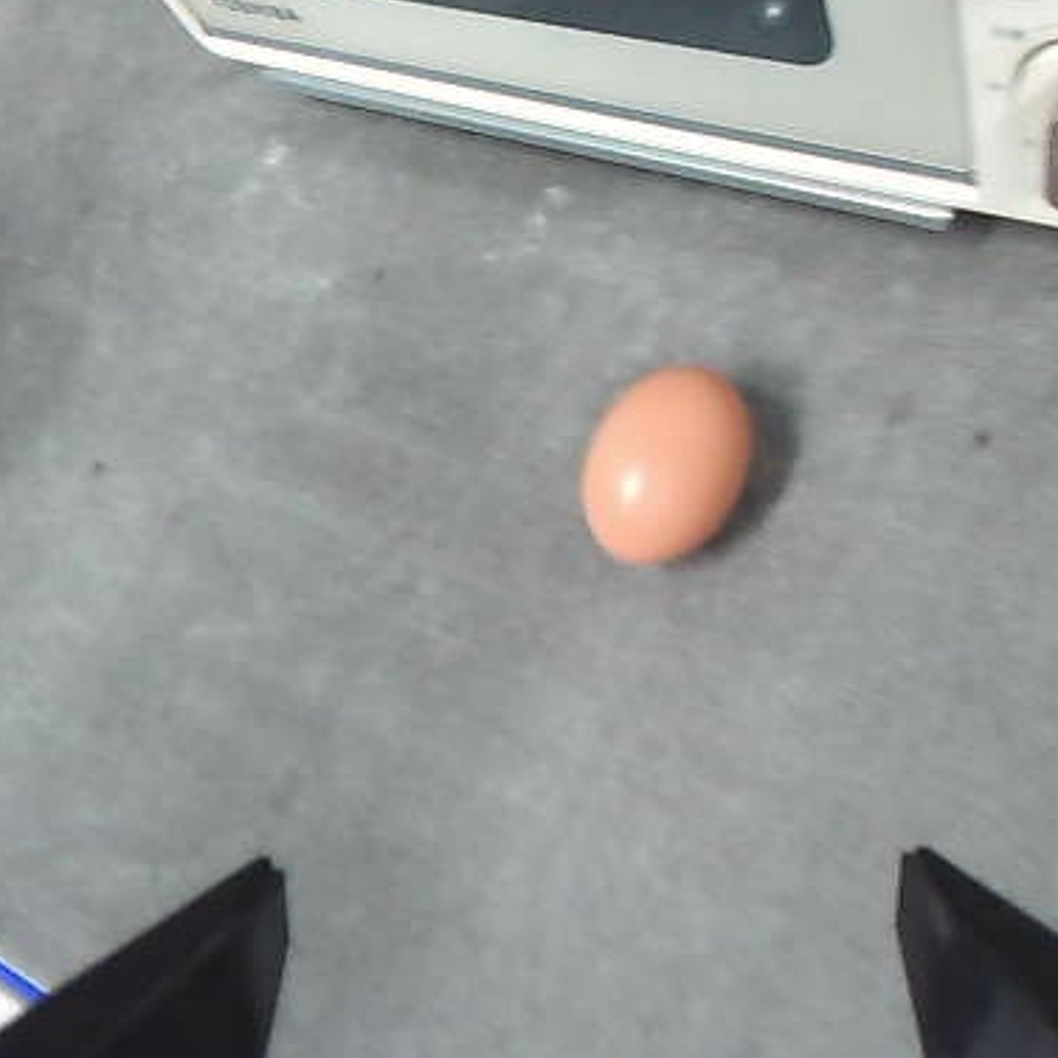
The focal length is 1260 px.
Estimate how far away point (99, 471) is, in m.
0.455
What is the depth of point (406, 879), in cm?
36.1
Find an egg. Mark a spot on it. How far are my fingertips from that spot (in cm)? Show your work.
Where the fingertips would meet: at (600, 894), depth ≈ 12.3 cm
Egg: at (665, 468), depth ≈ 34.3 cm
Ahead = object depth − fingertip depth = 34.3 − 12.3 = 22.0 cm
Right of the fingertips ≈ 1.9 cm
Down from the fingertips ≈ -6.3 cm
Total distance = √(ahead² + right² + down²) = √(22.0² + 1.9² + (-6.3)²) = 23.0 cm
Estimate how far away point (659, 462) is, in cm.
34.3
